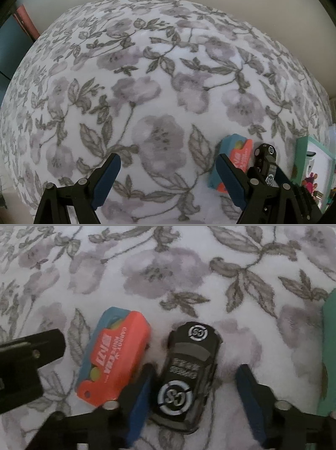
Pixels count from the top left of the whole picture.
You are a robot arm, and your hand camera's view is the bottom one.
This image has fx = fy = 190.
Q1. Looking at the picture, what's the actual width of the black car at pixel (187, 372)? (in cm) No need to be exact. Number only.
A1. 3

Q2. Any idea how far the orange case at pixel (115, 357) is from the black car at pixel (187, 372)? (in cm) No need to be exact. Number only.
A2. 5

